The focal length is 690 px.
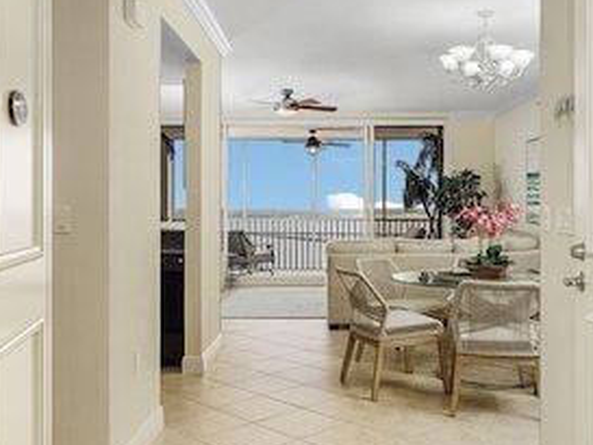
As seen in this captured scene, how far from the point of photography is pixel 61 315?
287 cm

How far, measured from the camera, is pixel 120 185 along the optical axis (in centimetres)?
312

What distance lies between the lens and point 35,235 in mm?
1894

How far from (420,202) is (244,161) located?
2.89 m

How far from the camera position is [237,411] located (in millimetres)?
4003

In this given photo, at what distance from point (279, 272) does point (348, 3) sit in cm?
638

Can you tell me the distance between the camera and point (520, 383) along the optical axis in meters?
4.52

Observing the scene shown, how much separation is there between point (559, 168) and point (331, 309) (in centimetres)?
403

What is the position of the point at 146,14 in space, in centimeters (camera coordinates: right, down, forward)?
(-76, -105, 351)

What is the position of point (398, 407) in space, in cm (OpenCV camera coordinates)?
(60, 109, 406)

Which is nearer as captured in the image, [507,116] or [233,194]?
[507,116]

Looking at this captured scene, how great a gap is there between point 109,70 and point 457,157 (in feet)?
25.7

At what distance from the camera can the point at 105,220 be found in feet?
9.53

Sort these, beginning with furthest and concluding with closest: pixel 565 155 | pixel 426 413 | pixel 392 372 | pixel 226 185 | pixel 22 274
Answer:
pixel 226 185 > pixel 392 372 > pixel 426 413 > pixel 565 155 > pixel 22 274

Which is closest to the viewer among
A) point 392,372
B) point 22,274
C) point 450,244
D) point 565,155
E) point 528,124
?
point 22,274

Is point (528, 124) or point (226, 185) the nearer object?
point (528, 124)

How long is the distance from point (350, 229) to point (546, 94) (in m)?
8.58

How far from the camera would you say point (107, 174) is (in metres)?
2.90

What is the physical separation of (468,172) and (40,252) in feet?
27.3

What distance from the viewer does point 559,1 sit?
2.78 m

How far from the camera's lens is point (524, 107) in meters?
8.66

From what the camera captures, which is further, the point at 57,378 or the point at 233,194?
the point at 233,194

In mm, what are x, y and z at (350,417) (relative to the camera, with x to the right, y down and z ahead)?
(305, 1094, 3865)
